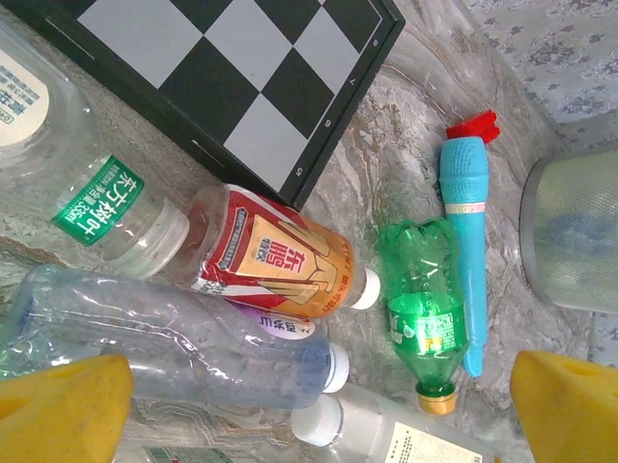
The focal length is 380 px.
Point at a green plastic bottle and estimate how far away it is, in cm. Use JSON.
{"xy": [419, 255], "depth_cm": 28.2}
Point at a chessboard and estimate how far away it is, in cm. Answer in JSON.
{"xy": [263, 81], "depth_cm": 21.1}
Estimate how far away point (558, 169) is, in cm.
47.2
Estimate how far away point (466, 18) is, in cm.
41.7
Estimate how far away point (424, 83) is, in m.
0.367
